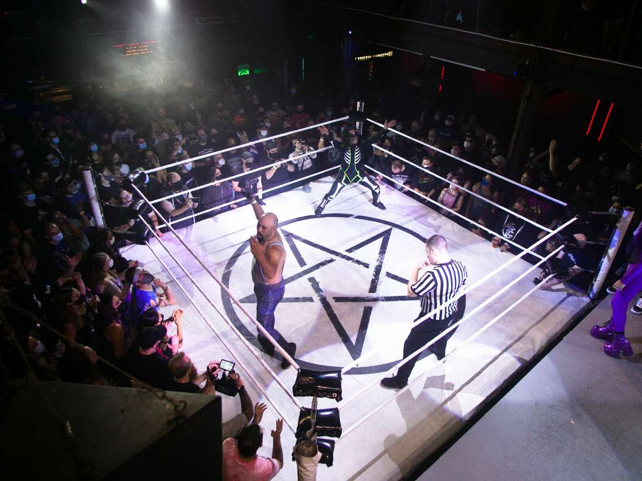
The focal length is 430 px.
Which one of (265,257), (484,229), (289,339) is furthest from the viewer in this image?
(484,229)

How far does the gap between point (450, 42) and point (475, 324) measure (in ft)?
19.4

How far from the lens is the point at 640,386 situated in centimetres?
385

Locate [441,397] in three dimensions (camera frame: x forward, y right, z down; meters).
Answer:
(3.97, 1.13, 1.47)

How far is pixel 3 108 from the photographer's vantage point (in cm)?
1022

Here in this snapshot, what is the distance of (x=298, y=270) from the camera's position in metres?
5.64

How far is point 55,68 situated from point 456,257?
10.8m

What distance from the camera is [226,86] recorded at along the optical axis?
11.4m

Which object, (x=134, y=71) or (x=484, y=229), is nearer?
(x=484, y=229)

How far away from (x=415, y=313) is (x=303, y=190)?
333cm

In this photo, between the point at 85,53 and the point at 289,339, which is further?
the point at 85,53

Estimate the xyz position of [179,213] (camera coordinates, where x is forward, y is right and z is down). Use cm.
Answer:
(601, -195, -38)

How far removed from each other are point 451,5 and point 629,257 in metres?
7.01

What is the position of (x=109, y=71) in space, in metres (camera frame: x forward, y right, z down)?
(11.79, -5.70, -4.57)

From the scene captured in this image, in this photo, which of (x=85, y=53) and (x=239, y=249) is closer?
(x=239, y=249)

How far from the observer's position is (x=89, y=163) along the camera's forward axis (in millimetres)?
6534

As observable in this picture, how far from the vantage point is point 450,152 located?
7.17 m

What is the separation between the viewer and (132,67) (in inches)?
476

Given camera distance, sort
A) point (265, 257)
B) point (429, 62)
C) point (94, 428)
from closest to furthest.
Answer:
point (94, 428) → point (265, 257) → point (429, 62)

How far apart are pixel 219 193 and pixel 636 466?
5.73 m

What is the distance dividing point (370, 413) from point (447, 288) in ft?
3.98

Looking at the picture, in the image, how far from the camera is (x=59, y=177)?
6.48 meters

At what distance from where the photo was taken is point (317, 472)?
3397mm
